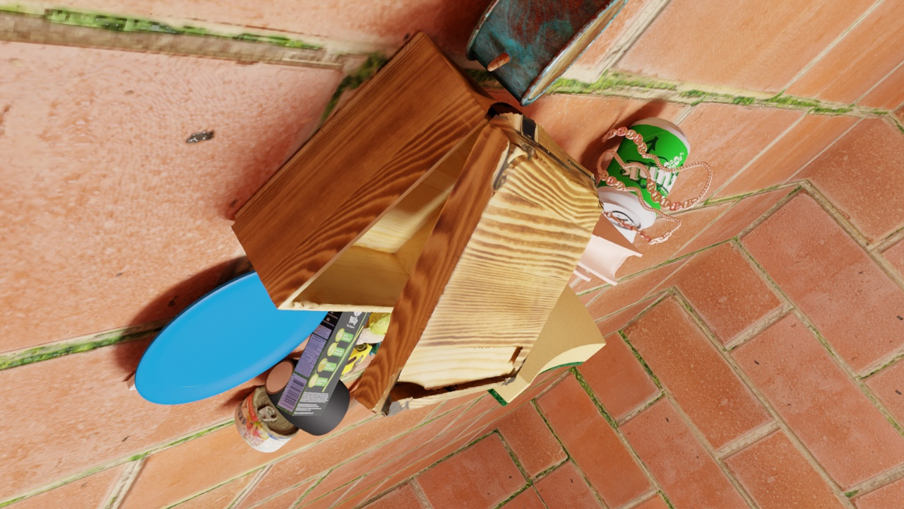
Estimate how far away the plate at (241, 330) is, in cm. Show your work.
Endpoints: (135, 387), (325, 312)
Physical size ≈ 21.5 cm
Size in pixels = sqrt((325 - 135)^2 + (387 - 312)^2) = 204 px
Focal length ≈ 650 px
Distance = focal length * physical size / size in pixels = 650 * 21.5 / 204 = 68.5 cm
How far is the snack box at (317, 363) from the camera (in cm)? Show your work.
Endpoints: (348, 312), (295, 415)
Physical size ≈ 14.5 cm
Size in pixels = sqrt((348 - 295)^2 + (415 - 312)^2) = 116 px
Distance = focal length * physical size / size in pixels = 650 * 14.5 / 116 = 81.2 cm
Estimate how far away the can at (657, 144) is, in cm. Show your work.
Endpoints: (668, 121), (617, 218)
Physical size ≈ 14.7 cm
Size in pixels = sqrt((668 - 617)^2 + (218 - 121)^2) = 110 px
Distance = focal length * physical size / size in pixels = 650 * 14.7 / 110 = 86.9 cm
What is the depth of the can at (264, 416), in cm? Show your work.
Endpoints: (243, 400), (281, 447)
Physical size ≈ 8.4 cm
Size in pixels = sqrt((281 - 243)^2 + (447 - 400)^2) = 60 px
Distance = focal length * physical size / size in pixels = 650 * 8.4 / 60 = 91.0 cm
